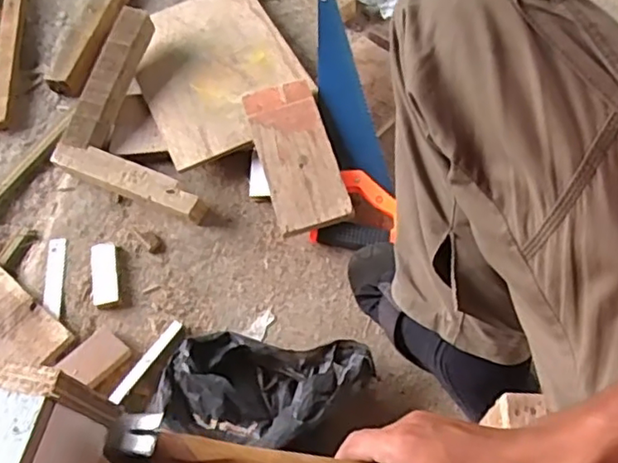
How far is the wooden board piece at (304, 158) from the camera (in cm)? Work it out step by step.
Edges: (274, 85), (320, 228)
Physical span ≈ 20.8 cm
Apparent span = sqrt((320 - 274)^2 + (228 - 85)^2) = 150 px
Focal length ≈ 610 px
Depth = focal length * physical span / apparent span = 610 * 20.8 / 150 = 84.6 cm
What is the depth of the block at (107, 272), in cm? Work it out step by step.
Edges: (103, 243), (106, 307)
Physical span ≈ 8.7 cm
Apparent span = sqrt((106 - 103)^2 + (307 - 243)^2) = 64 px
Depth = focal length * physical span / apparent span = 610 * 8.7 / 64 = 82.9 cm
